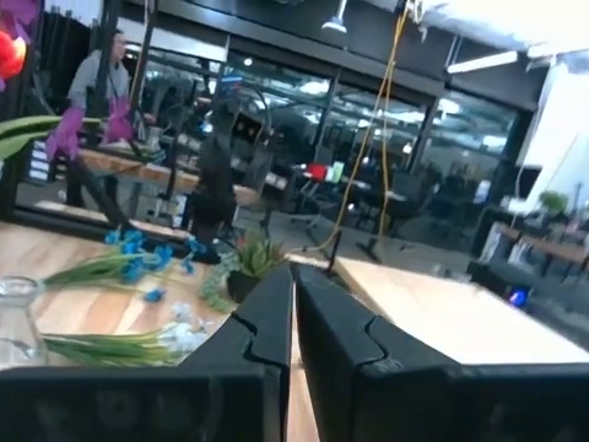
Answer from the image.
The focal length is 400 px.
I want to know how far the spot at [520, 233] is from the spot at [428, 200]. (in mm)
1134 mm.
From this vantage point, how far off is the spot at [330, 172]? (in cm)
405.0 cm.
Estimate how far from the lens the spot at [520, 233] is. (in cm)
350.6 cm.
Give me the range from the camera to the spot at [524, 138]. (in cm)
449.4 cm.
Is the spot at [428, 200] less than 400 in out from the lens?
Yes.
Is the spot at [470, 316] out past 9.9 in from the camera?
Yes.
